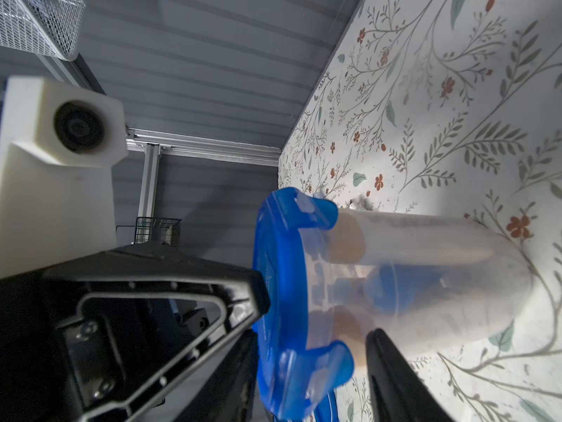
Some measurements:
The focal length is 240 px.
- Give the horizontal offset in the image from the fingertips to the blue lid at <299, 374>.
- Left 0.006 meters.
